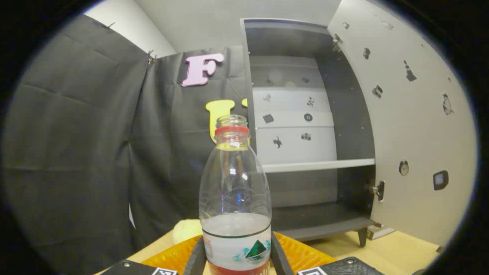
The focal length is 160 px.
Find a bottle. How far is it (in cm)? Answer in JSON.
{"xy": [235, 214], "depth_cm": 9.9}
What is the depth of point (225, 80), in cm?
93.3
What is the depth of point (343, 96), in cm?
51.5
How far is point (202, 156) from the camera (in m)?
0.854
